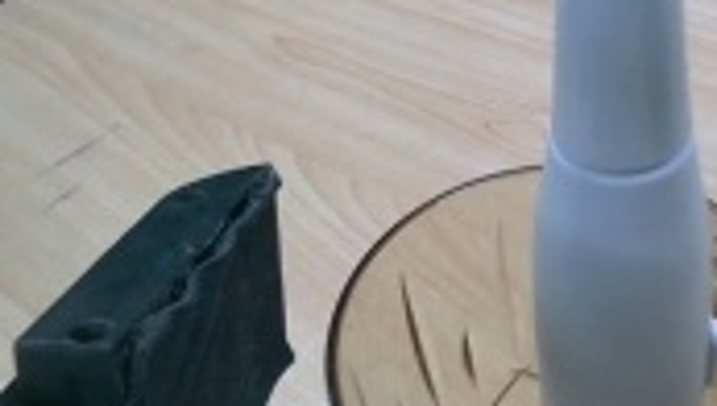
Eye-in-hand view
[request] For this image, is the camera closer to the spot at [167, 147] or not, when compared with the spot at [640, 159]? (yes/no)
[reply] no
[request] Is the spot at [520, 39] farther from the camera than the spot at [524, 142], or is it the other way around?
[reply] spot at [520, 39]
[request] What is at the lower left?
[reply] A dark, rough-edged block-like piece.
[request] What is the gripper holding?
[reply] Nothing that can be seen.
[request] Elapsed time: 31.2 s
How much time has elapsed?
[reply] The elapsed time is 31.2 s.
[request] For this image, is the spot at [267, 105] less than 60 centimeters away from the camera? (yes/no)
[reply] yes
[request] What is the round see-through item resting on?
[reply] It is resting on a light wood-grain surface.
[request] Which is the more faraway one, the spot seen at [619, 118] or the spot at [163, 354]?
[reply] spot seen at [619, 118]
